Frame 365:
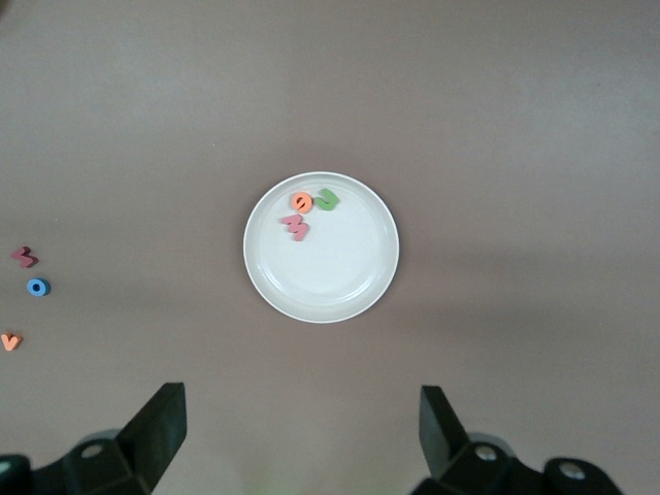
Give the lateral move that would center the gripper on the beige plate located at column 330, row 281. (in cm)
1.2 cm right
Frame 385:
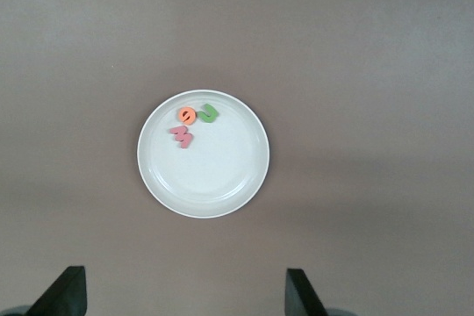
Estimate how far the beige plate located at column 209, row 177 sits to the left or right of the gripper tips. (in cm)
1.1 cm right
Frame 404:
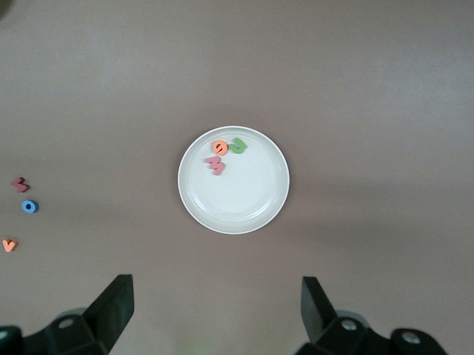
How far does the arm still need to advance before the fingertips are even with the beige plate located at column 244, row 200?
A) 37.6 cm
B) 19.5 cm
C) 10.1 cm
A) 37.6 cm
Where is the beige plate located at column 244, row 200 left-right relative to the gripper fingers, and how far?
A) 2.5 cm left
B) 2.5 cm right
B) 2.5 cm right
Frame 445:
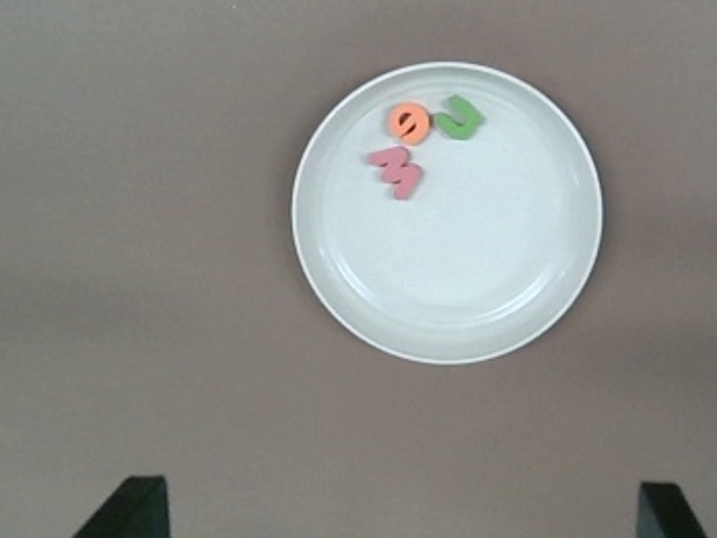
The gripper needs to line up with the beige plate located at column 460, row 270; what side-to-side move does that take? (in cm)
1.3 cm right
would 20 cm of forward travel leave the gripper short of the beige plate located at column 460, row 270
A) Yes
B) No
A) Yes
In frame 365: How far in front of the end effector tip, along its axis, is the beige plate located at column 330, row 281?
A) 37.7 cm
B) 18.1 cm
A) 37.7 cm
